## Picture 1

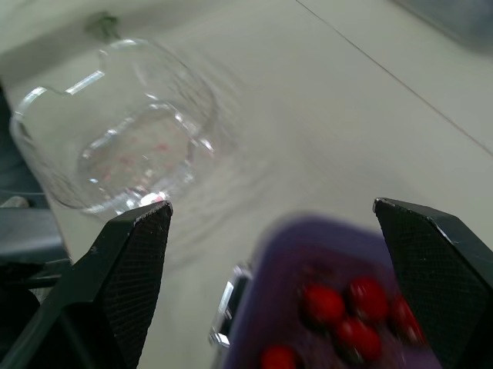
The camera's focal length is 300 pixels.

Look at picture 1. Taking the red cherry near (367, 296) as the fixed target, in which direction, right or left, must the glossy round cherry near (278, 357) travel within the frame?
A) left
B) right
B
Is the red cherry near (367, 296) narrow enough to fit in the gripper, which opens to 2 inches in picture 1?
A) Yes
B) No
A
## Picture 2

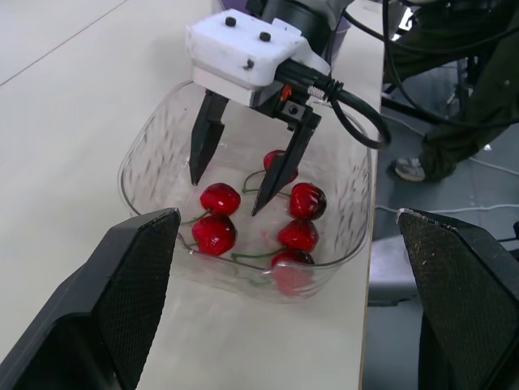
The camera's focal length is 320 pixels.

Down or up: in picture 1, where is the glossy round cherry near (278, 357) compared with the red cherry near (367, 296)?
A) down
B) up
A
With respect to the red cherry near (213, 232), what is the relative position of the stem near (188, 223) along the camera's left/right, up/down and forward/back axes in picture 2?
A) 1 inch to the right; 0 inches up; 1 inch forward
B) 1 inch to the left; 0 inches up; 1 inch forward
B
